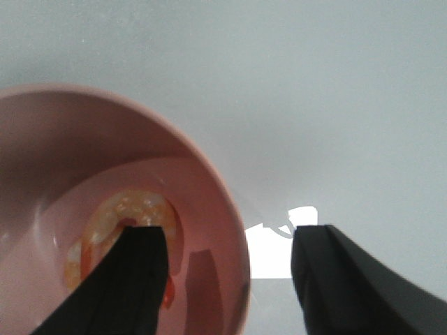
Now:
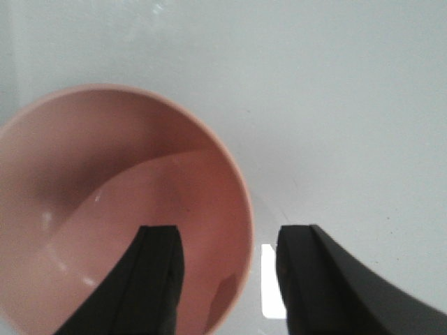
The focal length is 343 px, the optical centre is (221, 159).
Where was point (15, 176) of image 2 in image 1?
out of view
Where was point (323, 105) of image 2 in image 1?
[294, 156]
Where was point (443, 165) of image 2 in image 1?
[425, 227]
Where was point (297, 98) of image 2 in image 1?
[265, 148]
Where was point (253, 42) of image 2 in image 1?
[212, 82]
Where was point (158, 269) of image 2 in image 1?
on the gripper
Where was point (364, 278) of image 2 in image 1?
on the gripper
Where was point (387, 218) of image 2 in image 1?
hidden
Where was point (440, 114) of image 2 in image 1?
[427, 169]
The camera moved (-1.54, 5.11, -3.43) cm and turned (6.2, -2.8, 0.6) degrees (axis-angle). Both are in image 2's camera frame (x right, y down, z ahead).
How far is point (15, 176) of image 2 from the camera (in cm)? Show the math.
Match in image 1: out of view, so can't triangulate
Depth by eye ≈ 16.5 cm
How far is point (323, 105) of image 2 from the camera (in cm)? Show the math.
Match in image 1: (294, 156)
Lens distortion: small
With the camera's turn undone = (294, 156) rotated by (-6.2, 2.8, -0.6) degrees = (312, 193)
Disparity in y = 193 - 105 = 88 px
Pixels from centre = 193 - 159 = 34 px
Depth = (focal length * move down - pixels from centre * move ahead) / disparity = (343 * 5.11 - 34 * (-3.43)) / 88 = (1752.73 - (-116.62)) / 88 = 1869.35 / 88 = 21.2 cm
